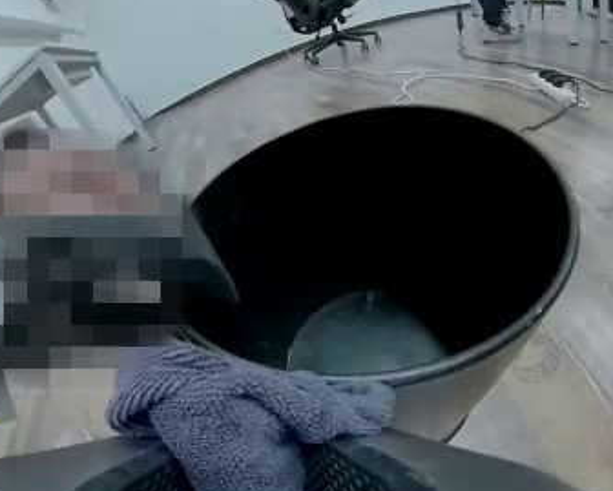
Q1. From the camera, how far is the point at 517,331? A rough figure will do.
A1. Measured from the camera, the point at 517,331 is 8cm away.

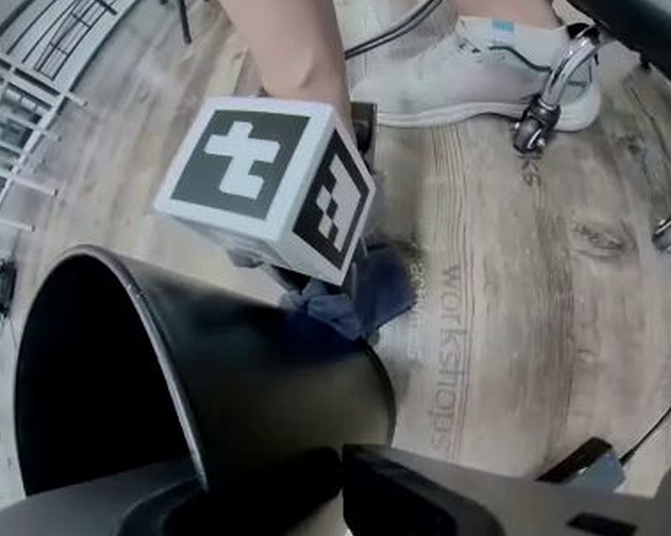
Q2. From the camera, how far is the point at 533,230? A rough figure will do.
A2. Measured from the camera, the point at 533,230 is 26cm away.

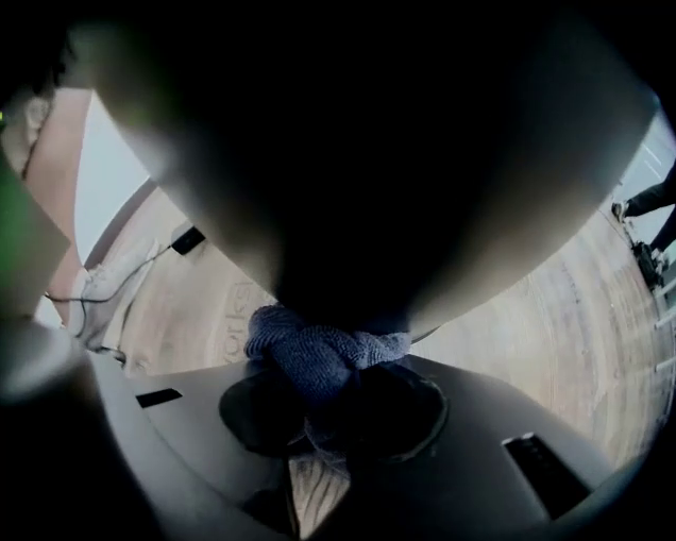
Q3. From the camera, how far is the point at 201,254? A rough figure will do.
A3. Measured from the camera, the point at 201,254 is 22cm away.

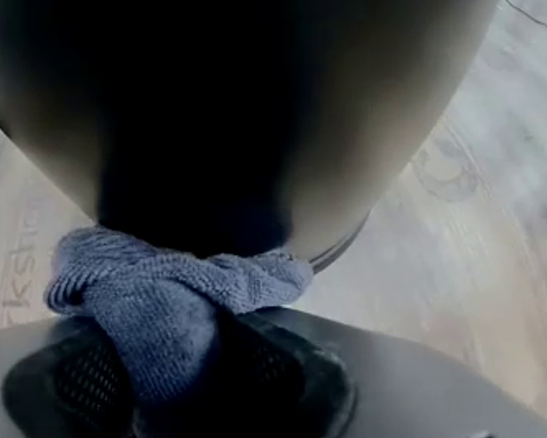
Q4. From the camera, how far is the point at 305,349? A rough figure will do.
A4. Measured from the camera, the point at 305,349 is 7cm away.

